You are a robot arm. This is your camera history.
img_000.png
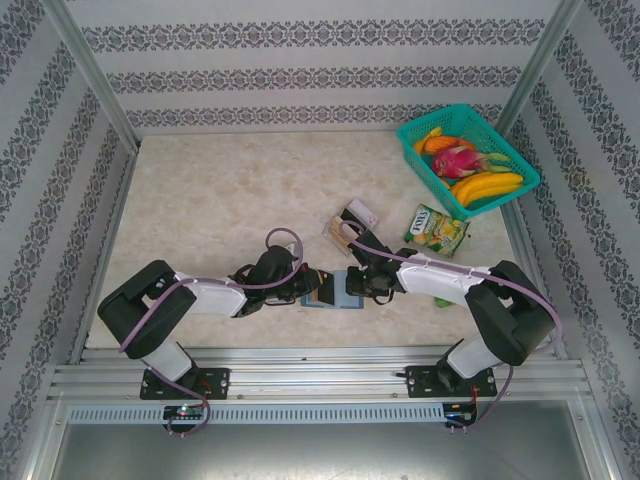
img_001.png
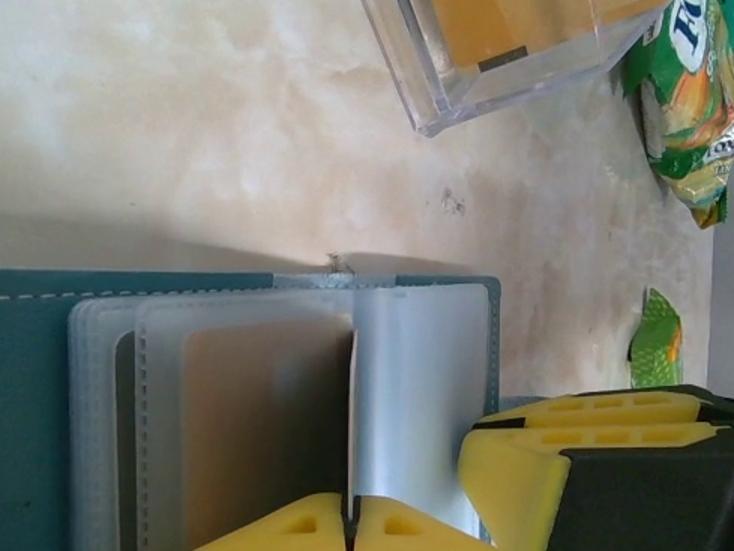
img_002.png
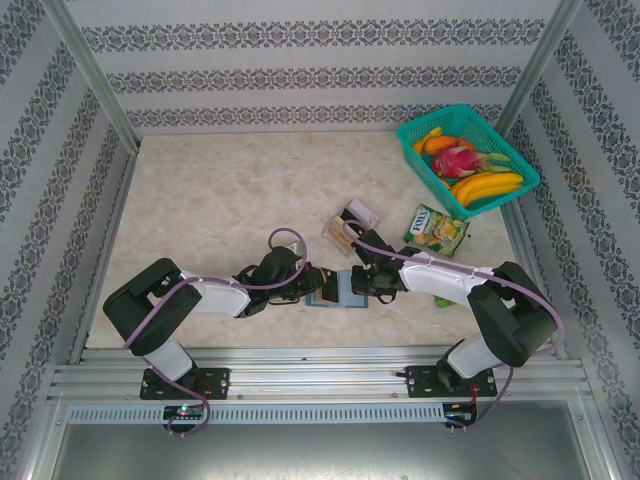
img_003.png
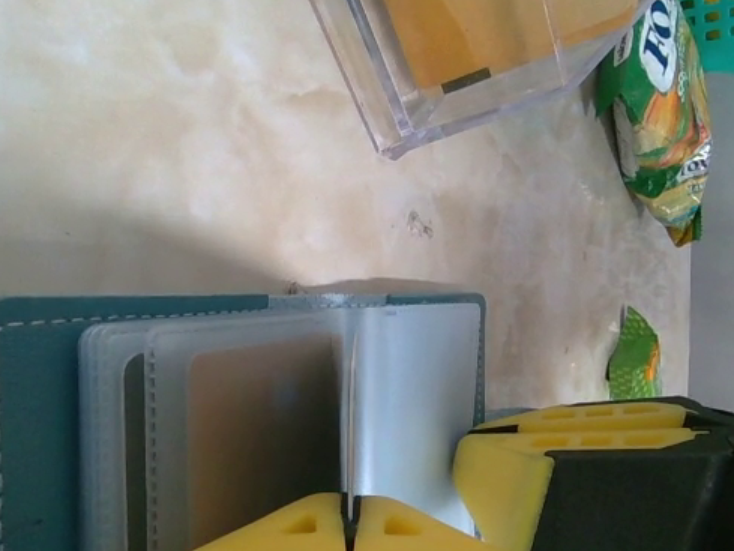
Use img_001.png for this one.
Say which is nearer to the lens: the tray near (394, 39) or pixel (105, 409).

Pixel (105, 409) sits closer.

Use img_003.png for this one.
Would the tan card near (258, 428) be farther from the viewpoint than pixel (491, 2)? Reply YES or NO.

NO

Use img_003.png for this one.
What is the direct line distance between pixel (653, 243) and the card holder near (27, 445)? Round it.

My estimate is 0.41 m.

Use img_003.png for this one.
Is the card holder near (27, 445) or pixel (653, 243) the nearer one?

Pretty sure it's the card holder near (27, 445).

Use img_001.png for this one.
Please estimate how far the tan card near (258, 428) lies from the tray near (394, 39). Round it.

It's about 0.10 m.

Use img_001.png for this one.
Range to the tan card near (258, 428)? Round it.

Roughly 0.11 m from the viewpoint.

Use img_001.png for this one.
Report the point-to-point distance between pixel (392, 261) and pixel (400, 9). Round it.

Best guess: 0.06 m.

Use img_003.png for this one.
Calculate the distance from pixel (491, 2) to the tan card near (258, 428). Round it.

Roughly 0.11 m in a straight line.

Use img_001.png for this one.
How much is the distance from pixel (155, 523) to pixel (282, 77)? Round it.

Roughly 0.09 m in a straight line.

